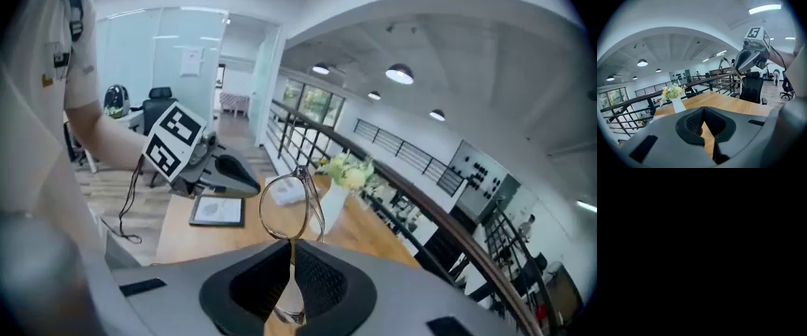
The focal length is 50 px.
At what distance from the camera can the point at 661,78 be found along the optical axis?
5.04m

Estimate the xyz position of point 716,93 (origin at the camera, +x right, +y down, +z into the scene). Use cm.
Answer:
(24.7, 18.3, 86.1)

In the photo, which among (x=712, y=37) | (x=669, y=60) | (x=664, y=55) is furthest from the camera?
(x=669, y=60)

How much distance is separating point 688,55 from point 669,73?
3.15 metres

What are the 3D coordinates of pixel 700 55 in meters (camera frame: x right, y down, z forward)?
(-0.195, -3.378, 5.616)

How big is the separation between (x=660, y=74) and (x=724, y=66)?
7.87 meters

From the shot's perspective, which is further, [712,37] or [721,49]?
[721,49]

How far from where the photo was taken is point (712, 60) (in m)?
6.45

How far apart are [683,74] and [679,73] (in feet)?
1.93

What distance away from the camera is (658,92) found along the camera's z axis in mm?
639

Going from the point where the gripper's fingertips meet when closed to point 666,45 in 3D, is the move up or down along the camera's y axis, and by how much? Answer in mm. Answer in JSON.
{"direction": "up", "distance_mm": 2720}

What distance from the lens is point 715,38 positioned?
1212 mm

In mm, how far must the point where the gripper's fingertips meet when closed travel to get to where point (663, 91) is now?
327

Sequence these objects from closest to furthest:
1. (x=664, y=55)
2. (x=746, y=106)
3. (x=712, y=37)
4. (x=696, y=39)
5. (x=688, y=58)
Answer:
(x=746, y=106) → (x=712, y=37) → (x=696, y=39) → (x=664, y=55) → (x=688, y=58)

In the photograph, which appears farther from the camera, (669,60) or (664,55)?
(669,60)

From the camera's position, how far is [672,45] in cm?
275.2

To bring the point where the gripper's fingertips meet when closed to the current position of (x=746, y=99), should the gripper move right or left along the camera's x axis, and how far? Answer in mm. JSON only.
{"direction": "right", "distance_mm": 1041}

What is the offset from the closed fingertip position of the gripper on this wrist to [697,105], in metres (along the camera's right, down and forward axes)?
(-0.068, 0.228, 0.472)

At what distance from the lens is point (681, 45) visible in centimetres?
315.4

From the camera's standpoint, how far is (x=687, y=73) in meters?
6.29

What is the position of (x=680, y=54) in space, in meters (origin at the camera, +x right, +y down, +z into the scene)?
(-2.239, -3.000, 4.491)

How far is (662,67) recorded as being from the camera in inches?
185.58

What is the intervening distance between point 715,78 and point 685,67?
595.4 cm

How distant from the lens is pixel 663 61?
186.81 inches

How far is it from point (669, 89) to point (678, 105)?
13.8cm

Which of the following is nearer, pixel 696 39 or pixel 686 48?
pixel 696 39

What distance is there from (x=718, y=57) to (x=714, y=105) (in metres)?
6.52
